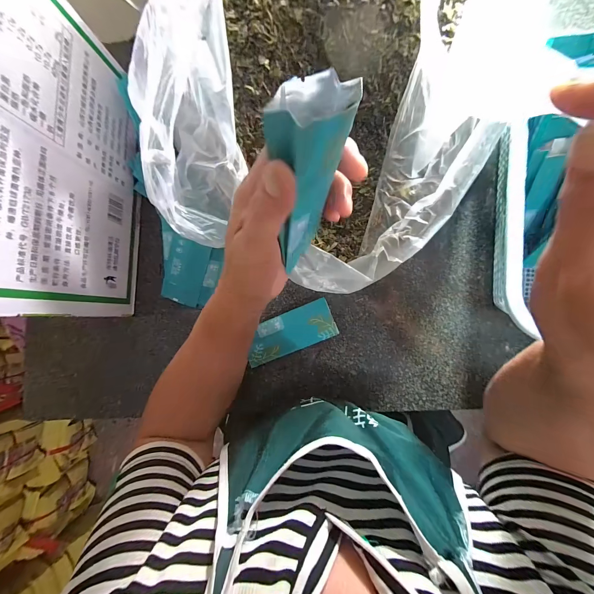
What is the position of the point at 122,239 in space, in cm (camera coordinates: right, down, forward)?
(-24.7, -8.2, 38.4)

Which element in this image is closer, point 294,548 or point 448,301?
point 294,548

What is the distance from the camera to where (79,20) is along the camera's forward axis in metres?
0.311

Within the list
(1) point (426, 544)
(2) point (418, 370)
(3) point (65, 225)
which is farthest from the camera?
(2) point (418, 370)

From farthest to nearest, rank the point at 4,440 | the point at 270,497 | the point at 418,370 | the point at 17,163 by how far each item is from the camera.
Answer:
the point at 4,440, the point at 418,370, the point at 17,163, the point at 270,497

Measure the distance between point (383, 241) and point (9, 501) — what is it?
1.369m

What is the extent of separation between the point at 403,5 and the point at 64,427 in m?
1.452

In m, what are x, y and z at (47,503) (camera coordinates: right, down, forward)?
(-0.896, 0.741, 0.973)

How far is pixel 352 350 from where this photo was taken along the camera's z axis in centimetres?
37.7

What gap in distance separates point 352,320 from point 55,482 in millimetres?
1320

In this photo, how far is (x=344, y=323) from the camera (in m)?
0.380

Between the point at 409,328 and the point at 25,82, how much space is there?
1.625 feet

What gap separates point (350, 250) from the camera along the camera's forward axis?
11.75 inches

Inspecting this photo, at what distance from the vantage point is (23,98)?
0.257 meters

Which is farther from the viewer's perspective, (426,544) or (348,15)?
(348,15)

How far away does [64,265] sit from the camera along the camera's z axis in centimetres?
30.3

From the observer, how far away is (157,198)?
25.5 centimetres

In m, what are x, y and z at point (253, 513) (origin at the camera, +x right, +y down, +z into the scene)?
(-0.031, 0.155, 0.193)

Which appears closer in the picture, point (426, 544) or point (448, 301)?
point (426, 544)

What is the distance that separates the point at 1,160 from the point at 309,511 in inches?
15.37

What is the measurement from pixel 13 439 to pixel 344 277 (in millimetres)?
1217

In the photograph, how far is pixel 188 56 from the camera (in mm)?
232

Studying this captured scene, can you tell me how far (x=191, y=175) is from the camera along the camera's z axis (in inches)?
10.70
